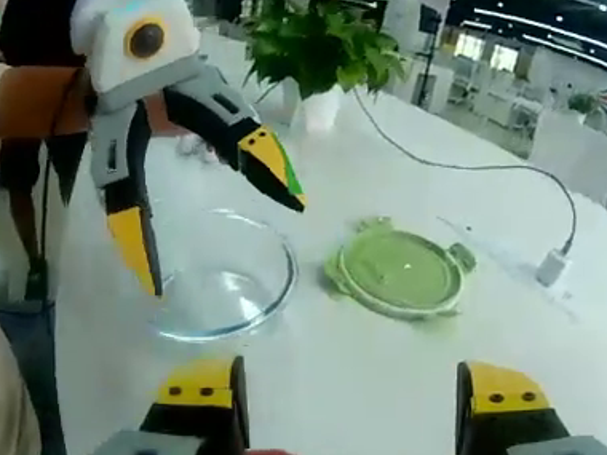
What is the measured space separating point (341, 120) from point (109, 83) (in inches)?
33.10

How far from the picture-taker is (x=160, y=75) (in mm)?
192

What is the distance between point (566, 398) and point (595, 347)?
11.6 centimetres

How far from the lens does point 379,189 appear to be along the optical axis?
595 mm

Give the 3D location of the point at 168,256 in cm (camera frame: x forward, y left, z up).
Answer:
(38.2, 16.3, -3.6)

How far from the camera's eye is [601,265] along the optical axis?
45.0cm

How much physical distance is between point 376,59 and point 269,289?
1.707 ft

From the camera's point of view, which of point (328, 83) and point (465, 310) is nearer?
point (465, 310)

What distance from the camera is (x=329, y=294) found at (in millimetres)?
365

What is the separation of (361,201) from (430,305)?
0.243 meters

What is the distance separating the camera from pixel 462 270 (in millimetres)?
408

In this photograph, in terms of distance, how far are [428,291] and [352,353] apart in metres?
0.134

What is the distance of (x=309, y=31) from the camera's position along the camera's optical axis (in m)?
0.614

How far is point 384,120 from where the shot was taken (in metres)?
1.010

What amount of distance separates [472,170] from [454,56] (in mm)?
4789

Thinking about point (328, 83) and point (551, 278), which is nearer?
point (551, 278)

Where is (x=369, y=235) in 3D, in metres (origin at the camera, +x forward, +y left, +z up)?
(0.454, -0.090, -0.011)

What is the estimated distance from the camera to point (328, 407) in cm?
25.2

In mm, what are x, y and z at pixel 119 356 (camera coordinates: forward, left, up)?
(260, 173, -117)

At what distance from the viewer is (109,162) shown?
0.179m

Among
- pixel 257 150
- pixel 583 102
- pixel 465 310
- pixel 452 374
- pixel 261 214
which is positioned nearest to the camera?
pixel 257 150

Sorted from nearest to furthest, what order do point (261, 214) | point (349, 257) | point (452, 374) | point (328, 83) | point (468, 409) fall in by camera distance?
point (468, 409) < point (452, 374) < point (349, 257) < point (261, 214) < point (328, 83)

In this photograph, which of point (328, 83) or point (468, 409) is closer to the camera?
point (468, 409)
